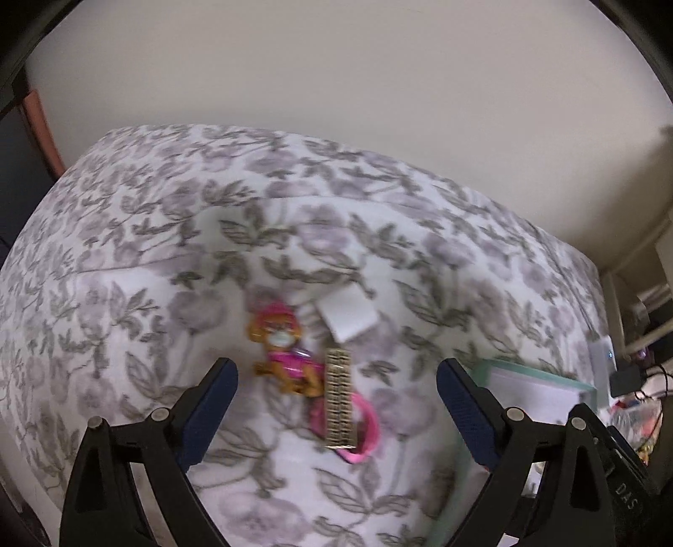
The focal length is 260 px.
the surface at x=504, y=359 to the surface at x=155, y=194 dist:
50.4cm.
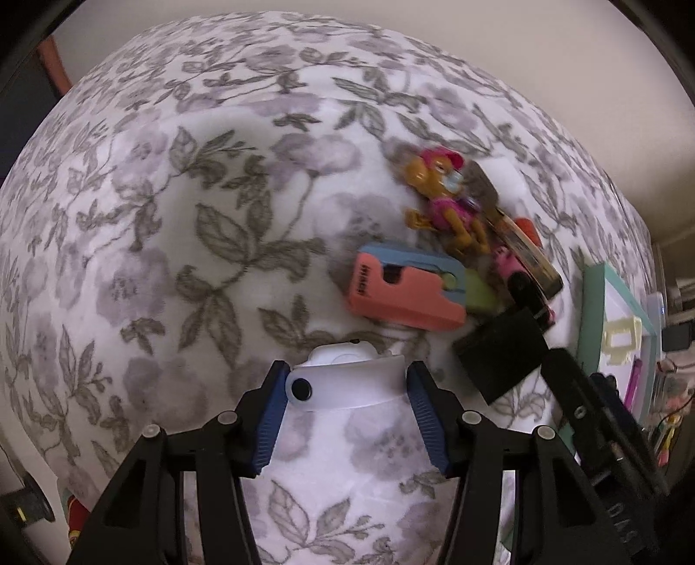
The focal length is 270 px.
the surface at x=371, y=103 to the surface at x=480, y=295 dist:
18.9cm.
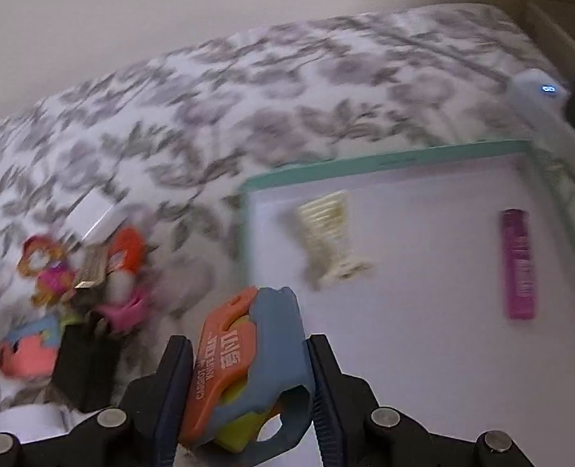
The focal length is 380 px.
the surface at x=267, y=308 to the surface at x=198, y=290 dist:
16.7cm.
